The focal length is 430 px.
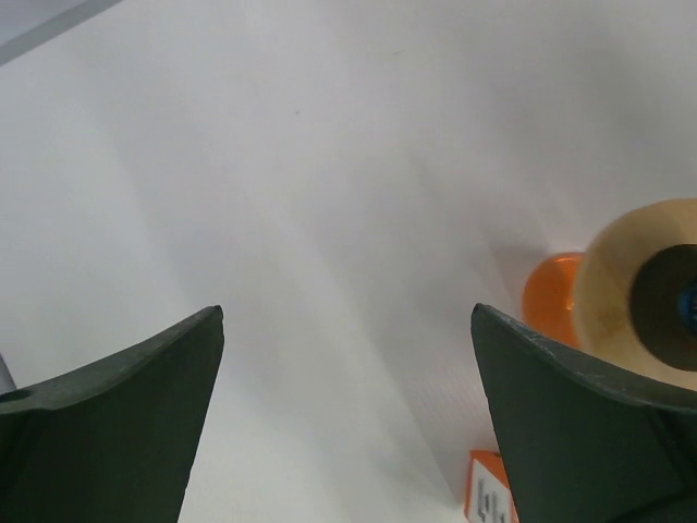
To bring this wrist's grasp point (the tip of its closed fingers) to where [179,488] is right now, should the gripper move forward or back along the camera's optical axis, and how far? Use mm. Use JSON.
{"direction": "back", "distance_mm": 37}

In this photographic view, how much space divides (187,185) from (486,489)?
34.7cm

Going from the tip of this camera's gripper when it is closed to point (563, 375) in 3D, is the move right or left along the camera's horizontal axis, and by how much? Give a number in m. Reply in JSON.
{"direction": "right", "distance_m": 0.045}

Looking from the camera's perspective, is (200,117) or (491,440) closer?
(491,440)

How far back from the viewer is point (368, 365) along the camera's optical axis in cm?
36.7

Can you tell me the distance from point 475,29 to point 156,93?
298 mm

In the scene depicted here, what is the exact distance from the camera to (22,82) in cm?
39.2

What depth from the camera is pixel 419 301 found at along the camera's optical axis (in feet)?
1.213

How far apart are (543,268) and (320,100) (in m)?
0.246

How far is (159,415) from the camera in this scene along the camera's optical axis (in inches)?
3.95

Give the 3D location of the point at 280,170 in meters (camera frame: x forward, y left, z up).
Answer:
(0.381, 0.064, 0.084)

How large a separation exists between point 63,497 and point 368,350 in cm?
30.7

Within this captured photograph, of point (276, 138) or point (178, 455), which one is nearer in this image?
point (178, 455)

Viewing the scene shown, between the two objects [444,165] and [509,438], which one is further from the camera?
[444,165]

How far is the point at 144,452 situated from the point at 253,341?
282mm

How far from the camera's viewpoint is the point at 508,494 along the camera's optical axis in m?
0.265

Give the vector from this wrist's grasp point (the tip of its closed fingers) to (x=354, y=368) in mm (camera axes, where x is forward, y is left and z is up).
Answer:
(218, -4, -72)

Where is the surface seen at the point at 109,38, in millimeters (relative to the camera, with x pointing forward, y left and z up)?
(393, 227, 211)

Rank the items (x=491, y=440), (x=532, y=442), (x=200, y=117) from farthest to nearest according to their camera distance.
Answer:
1. (x=200, y=117)
2. (x=491, y=440)
3. (x=532, y=442)

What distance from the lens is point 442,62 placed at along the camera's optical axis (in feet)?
1.260

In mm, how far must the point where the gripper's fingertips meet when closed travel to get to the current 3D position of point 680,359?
189

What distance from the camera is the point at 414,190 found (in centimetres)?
37.7

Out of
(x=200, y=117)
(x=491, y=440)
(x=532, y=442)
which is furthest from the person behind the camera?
(x=200, y=117)

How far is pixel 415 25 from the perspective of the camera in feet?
1.270

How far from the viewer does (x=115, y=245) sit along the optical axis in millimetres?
379

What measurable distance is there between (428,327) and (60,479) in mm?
322

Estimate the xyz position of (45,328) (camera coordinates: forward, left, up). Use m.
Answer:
(0.375, 0.273, -0.057)
